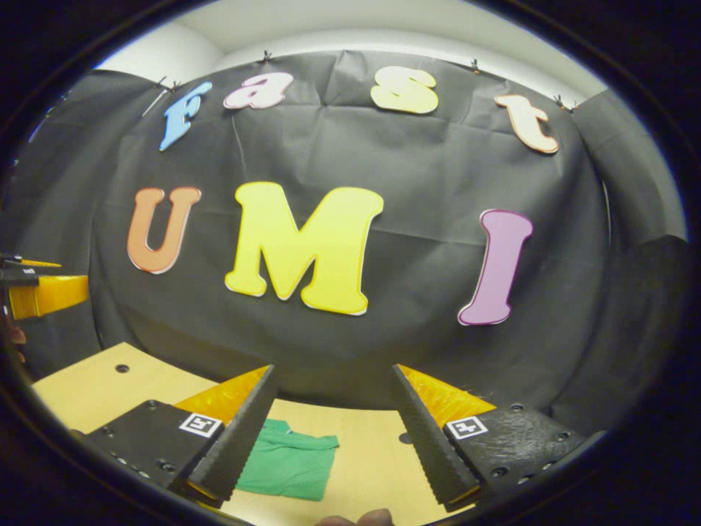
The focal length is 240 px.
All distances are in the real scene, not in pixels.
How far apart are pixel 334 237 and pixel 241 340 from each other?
1.165 feet

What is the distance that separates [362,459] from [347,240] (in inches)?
21.85

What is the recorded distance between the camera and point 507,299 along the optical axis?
0.47m

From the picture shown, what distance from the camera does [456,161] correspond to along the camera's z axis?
1.594ft

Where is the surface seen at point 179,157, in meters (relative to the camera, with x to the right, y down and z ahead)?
(-0.507, -0.390, 0.529)

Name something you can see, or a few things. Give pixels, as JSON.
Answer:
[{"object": "table", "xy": [109, 386]}]

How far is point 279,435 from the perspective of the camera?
1.284 feet

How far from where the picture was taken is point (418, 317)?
1.592 ft

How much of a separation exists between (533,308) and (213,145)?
3.226 feet

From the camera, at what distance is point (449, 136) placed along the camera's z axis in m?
0.49

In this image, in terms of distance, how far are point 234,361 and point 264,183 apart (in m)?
0.51

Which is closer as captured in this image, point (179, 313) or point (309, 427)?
point (309, 427)

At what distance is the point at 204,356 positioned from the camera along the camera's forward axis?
0.52 metres

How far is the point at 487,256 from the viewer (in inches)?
18.58

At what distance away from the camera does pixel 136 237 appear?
52.8 cm

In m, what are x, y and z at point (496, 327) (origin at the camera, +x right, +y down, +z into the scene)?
(0.356, 0.162, 0.479)

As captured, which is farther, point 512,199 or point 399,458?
point 512,199
